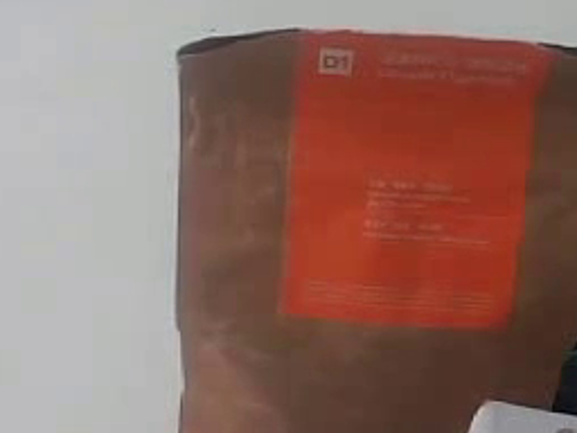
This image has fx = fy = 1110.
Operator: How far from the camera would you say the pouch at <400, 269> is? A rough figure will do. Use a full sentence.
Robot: The z-distance from the camera to the pouch at <400, 269> is 31 centimetres.
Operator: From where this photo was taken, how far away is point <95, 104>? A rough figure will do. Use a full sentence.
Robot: Judging by eye, point <95, 104> is 60 centimetres from the camera.
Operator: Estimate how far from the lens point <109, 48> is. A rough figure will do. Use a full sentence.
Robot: The distance between the lens and point <109, 48> is 65 centimetres.
